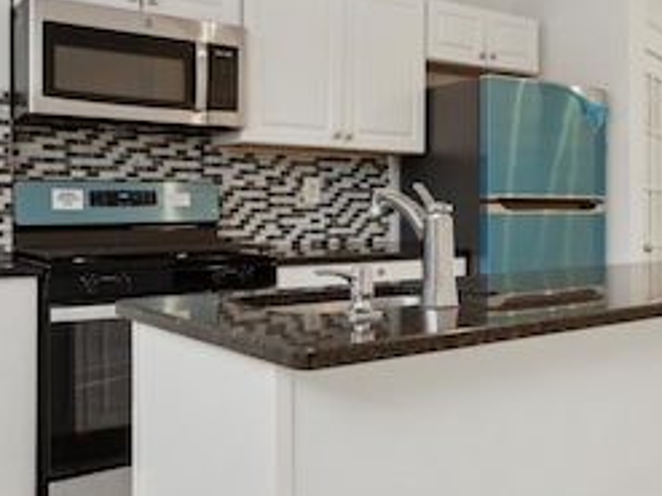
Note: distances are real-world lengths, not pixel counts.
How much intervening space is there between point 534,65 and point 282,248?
1602 millimetres

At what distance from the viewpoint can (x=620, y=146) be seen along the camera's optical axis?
3.91 metres

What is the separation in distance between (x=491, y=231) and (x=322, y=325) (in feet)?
7.57

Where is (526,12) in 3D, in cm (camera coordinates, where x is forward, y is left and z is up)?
(443, -109, 132)

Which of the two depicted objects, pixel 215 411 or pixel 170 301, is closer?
pixel 215 411

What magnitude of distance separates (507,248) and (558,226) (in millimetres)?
321

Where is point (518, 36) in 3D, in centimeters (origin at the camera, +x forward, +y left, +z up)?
(415, -98, 110)

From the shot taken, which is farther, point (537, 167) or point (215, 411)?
point (537, 167)

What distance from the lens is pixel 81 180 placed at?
3.43 metres

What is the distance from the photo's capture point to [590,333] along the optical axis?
1.70 meters

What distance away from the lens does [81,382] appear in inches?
119

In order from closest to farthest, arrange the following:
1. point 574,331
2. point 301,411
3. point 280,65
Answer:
point 301,411 → point 574,331 → point 280,65

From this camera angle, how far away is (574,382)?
1.68 metres

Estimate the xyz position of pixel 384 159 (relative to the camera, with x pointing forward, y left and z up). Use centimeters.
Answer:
(422, -29, 45)

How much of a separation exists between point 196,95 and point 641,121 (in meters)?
2.14

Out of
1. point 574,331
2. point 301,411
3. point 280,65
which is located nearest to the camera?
point 301,411

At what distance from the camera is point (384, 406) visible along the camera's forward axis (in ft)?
4.78

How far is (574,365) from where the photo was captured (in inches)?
66.2

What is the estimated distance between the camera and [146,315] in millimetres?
1725

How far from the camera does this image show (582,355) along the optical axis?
5.55 ft

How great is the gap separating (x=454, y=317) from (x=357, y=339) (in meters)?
0.29

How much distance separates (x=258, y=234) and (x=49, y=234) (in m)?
0.89

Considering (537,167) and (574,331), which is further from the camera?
(537,167)
